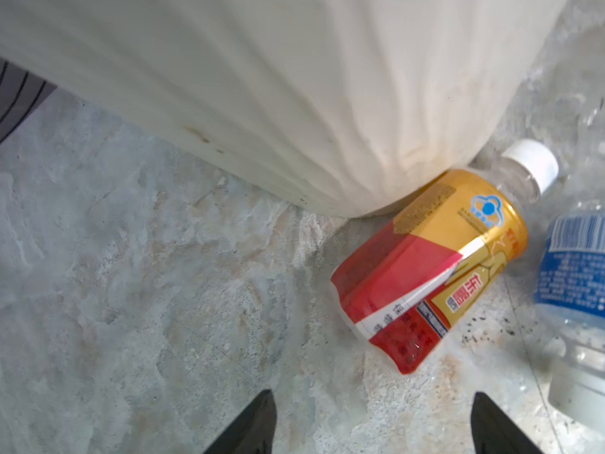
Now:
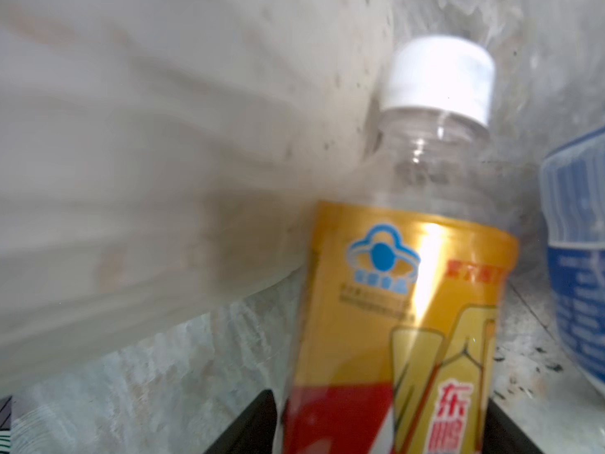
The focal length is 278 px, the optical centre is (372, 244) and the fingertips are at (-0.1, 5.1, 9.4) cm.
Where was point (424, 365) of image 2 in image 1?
[475, 260]
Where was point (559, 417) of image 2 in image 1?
[502, 360]
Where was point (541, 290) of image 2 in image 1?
[519, 288]
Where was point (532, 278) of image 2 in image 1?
[516, 281]
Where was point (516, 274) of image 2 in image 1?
[509, 276]
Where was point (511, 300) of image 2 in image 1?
[502, 288]
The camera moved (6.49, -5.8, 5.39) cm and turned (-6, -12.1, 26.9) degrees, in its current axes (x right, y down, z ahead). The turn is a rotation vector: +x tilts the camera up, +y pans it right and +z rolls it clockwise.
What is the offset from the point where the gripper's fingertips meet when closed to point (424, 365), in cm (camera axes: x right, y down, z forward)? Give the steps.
Same point in image 1: (475, 260)
Lens distortion: small
Without the rotation = (475, 260) rotated by (6, 12.1, -26.9) degrees = (536, 163)
Shift in y = 163 − 365 = -202 px
Pixels from centre = 163 − 244 = -81 px
Depth = (focal length × move down − pixels from centre × move ahead) ÷ shift = (278 × (-5.8) − (-81) × 5.39) ÷ (-202) = (-1612.4 − (-436.59)) ÷ (-202) = -1175.81 ÷ (-202) = 5.8 cm
Right of the camera = (x − centre x) × depth ÷ focal length = (424 − 372) × 5.8 ÷ 278 = 1.1 cm
Down from the camera = (y − centre y) × depth ÷ focal length = (365 − 244) × 5.8 ÷ 278 = 2.5 cm
From the fingertips = (right, down, depth) − fingertips = (1.1, 2.5, 5.8) − (-0.1, 5.1, 9.4) = (1.2, -2.6, -3.6) cm
If I closed now, would that point be between the fingertips? no
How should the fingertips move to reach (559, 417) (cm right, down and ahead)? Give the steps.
Same point in image 1: (502, 360)
Lens distortion: small
Without the rotation = (502, 360) rotated by (6, 12.1, -26.9) degrees = (615, 249)
Shift in y = 249 − 417 = -168 px
Pixels from centre = 249 − 244 = 5 px
Depth = (focal length × move down − pixels from centre × move ahead) ÷ shift = (278 × (-5.8) − 5 × 5.39) ÷ (-168) = (-1612.4 − 26.95) ÷ (-168) = -1639.35 ÷ (-168) = 9.8 cm
Right of the camera ≈ 6.6 cm
Down from the camera ≈ 5.7 cm
From the fingertips = (right, down, depth) − fingertips = (6.6, 5.7, 9.8) − (-0.1, 5.1, 9.4) = (6.7, 0.6, 0.4) cm
If I closed now, would that point be between the fingertips? no
